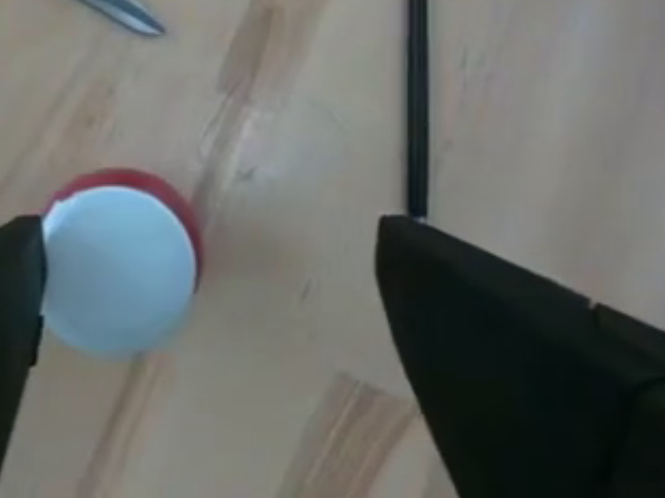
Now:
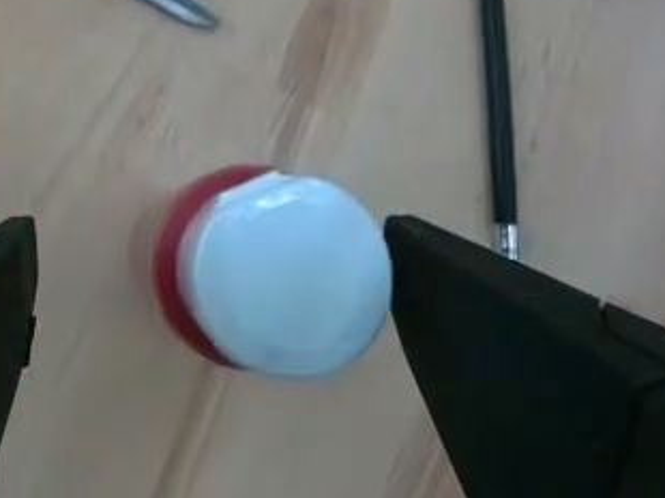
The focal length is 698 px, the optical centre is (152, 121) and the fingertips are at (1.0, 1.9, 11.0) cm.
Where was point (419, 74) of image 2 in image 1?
[348, 77]
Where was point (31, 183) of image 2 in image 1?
out of view
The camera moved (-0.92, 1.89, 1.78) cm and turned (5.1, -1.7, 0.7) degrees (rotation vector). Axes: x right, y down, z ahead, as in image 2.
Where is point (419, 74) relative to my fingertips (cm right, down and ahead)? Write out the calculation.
Match in image 1: (348, 77)
Lens distortion: small
With the camera's turn undone = (348, 77) rotated by (-5.1, 1.7, -0.7) degrees = (370, 137)
Disparity in y = 137 - 74 = 63 px
Pixels from centre = 137 - 121 = 16 px
Depth = (focal length * move down - pixels from centre * move ahead) / disparity = (698 * 1.89 - 16 * 1.78) / 63 = (1319.22 - 28.48) / 63 = 1290.74 / 63 = 20.5 cm
Right of the camera = (x - centre x) * depth / focal length = (419 - 152) * 20.5 / 698 = 7.8 cm
Down from the camera = (y - centre y) * depth / focal length = (74 - 121) * 20.5 / 698 = -1.4 cm
From the fingertips = (right, down, depth) - fingertips = (7.8, -1.4, 20.5) - (1.0, 1.9, 11.0) = (6.8, -3.3, 9.5) cm
Between the fingers? no
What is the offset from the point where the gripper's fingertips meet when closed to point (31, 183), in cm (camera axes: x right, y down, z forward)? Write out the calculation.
Match in image 1: out of view, so can't triangulate
Depth: about 18.9 cm
Right of the camera = (x - centre x) * depth / focal length = (31 - 152) * 18.9 / 698 = -3.3 cm
Down from the camera = (y - centre y) * depth / focal length = (183 - 121) * 18.9 / 698 = 1.7 cm
From the fingertips = (right, down, depth) - fingertips = (-3.3, 1.7, 18.9) - (1.0, 1.9, 11.0) = (-4.3, -0.2, 7.9) cm
Between the fingers? no
